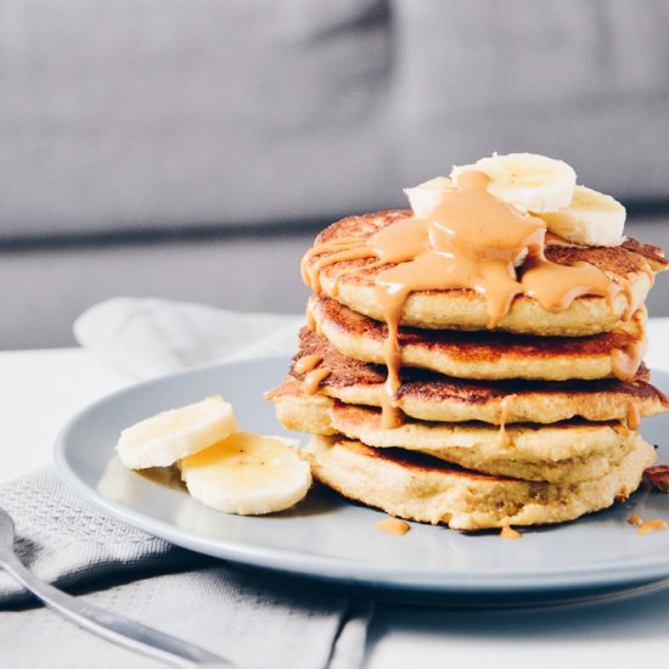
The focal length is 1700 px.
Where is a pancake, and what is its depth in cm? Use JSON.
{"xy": [472, 440], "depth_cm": 44.2}
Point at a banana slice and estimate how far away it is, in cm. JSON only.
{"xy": [247, 474], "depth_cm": 46.2}
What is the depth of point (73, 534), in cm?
46.4
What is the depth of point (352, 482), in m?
0.46
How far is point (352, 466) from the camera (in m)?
0.46
